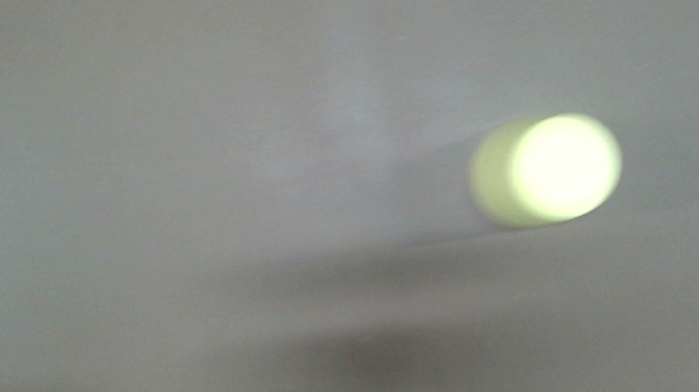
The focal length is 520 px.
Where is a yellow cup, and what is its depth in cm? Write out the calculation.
Pixel: (546, 171)
Edge pixels: (537, 119), (554, 223)
Size in pixels = √((554 − 537)² + (223 − 119)²) = 105 px
Actual size ≈ 5.9 cm
Distance = focal length × actual size ÷ size in pixels = 520 × 5.9 ÷ 105 = 29.2 cm
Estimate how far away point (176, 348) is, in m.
0.383
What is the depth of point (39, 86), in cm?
37.4
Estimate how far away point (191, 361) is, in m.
0.384
